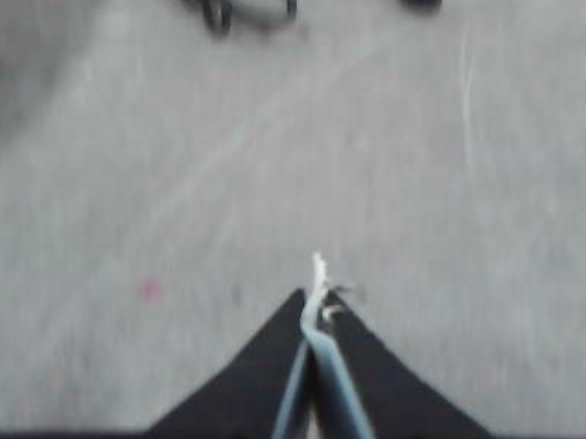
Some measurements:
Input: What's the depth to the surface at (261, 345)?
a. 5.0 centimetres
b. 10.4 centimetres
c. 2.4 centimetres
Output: b
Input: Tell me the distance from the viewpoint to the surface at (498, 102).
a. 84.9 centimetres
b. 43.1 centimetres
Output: b
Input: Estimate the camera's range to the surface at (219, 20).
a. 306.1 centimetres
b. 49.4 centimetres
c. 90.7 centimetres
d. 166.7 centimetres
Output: b
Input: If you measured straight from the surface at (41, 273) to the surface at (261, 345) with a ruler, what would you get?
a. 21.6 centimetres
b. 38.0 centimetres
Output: a
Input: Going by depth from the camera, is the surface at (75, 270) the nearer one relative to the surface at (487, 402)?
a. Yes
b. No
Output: b
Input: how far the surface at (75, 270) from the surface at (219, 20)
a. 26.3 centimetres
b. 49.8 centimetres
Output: a
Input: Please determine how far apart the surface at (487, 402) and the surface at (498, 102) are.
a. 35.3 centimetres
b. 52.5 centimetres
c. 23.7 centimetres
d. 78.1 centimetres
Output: c
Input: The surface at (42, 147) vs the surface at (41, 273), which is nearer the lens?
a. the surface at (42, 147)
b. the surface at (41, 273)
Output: b
